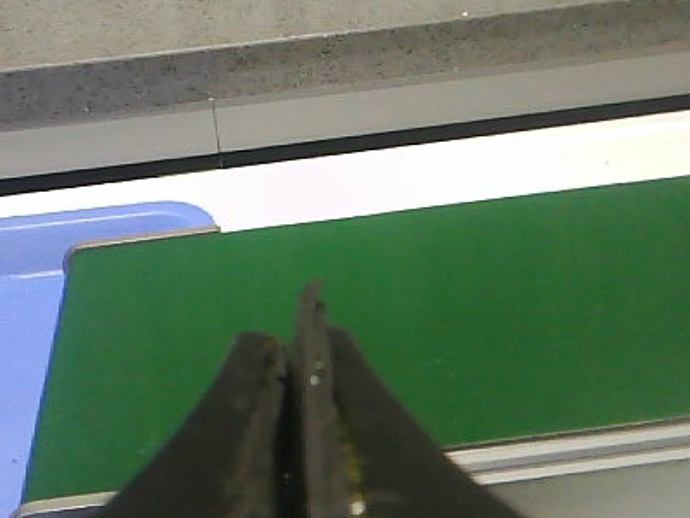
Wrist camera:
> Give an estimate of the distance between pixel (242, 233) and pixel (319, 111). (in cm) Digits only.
19.5
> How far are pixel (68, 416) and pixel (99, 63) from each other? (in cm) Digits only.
28.4
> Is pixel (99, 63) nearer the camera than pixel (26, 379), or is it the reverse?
pixel (26, 379)
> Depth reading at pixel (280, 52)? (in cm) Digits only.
56.0
